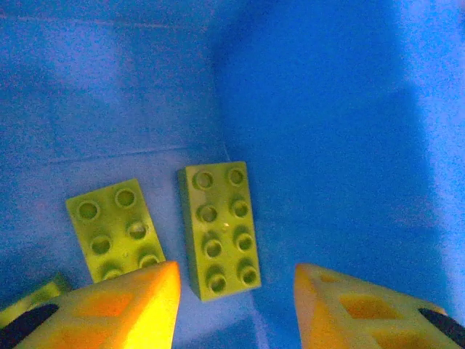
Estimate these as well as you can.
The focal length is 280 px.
Q1. Would sliding the lime green lego located at (x=215, y=194) a little leftward in the image bring it nearer to the lime green brick located at (x=55, y=287)?
A1. yes

Q2. Ranked by vertical place in the image, with rank 1 nearest the top edge, which of the lime green lego located at (x=215, y=194) or the lime green brick located at (x=55, y=287) has the higher-numbered rank?
A2. the lime green brick

